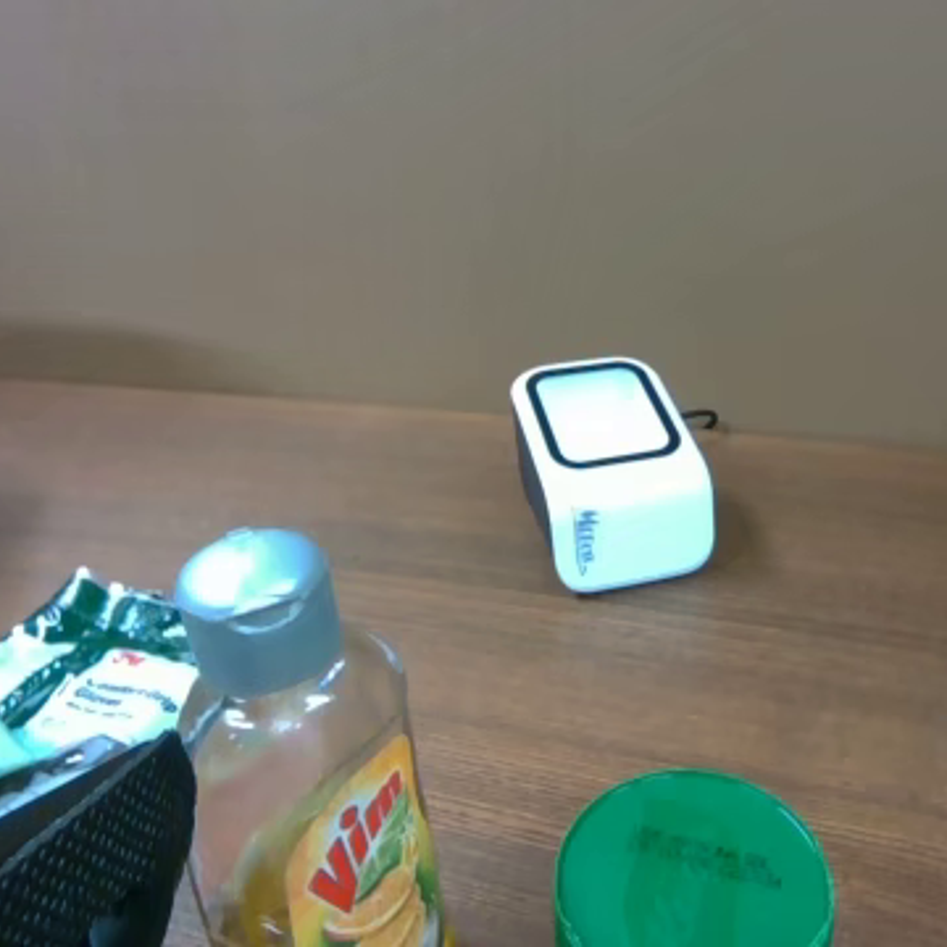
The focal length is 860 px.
end effector to the green-lidded jar axial = 7.3 cm
end effector to the bottle axial = 6.5 cm
gripper lateral delta to the green-lidded jar = 2.1 cm right
left-right and up-down from the tool axis to the bottle = 6.7 cm left and 9.1 cm down
